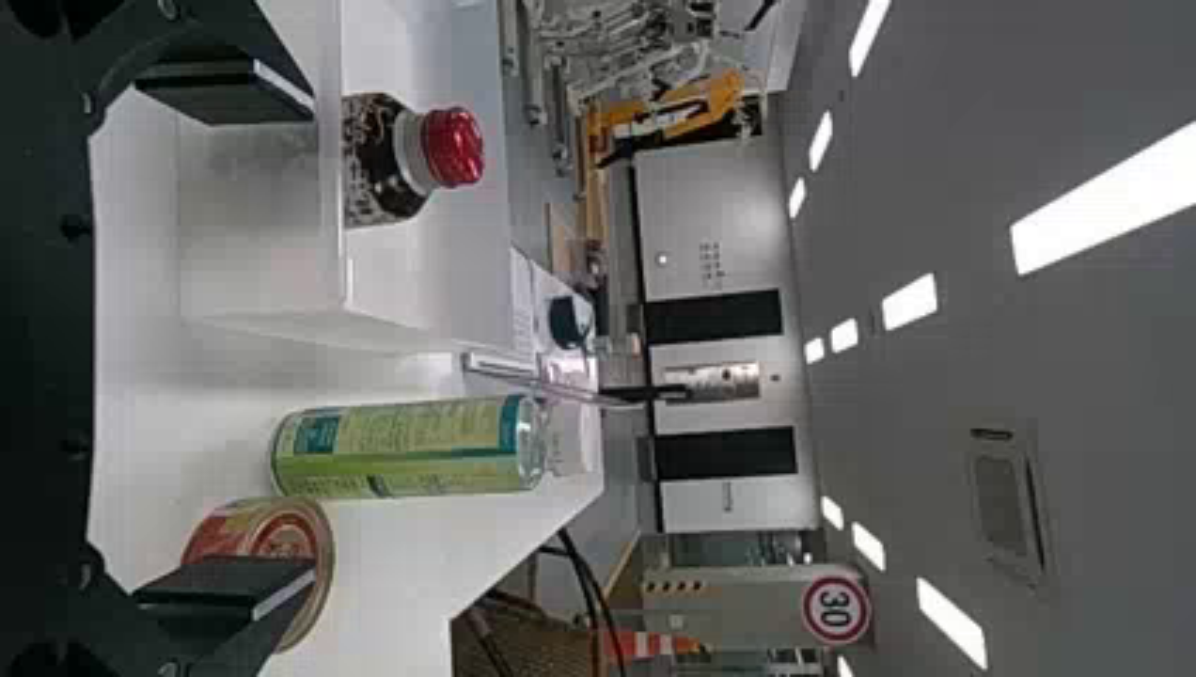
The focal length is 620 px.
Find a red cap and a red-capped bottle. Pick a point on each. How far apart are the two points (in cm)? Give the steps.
Red cap: pixel (455, 150), depth ≈ 30.3 cm
Red-capped bottle: pixel (413, 153), depth ≈ 30.0 cm
Difference in the image plane ≈ 2.0 cm
Depth difference = 30.3 − 30.0 = 0.3 cm
Total distance = √(difference in the image plane² + depth difference²) = √(2.0² + 0.3²) = 2.0 cm
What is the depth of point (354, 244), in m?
0.458
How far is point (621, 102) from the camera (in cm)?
559.3
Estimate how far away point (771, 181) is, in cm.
778.2
